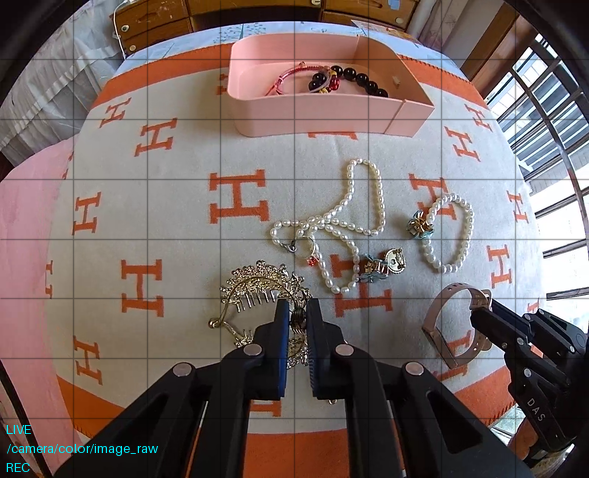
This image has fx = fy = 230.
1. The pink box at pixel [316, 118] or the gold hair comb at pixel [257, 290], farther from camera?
pink box
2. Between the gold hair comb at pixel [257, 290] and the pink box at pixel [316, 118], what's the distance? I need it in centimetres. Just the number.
14.3
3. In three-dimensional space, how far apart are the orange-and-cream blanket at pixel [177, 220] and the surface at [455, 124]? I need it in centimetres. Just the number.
33.5
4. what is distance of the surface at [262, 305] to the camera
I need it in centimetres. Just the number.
15.3
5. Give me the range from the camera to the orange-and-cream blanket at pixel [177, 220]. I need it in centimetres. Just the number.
16.3
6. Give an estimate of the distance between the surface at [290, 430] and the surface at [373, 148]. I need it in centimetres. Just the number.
25.1
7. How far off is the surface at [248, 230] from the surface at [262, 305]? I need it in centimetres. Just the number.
5.5
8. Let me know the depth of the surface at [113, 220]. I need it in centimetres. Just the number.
16.0
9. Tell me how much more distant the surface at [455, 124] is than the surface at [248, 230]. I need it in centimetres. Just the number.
3.9
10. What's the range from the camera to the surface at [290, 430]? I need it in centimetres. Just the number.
13.4
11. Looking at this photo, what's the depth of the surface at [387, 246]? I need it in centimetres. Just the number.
16.6
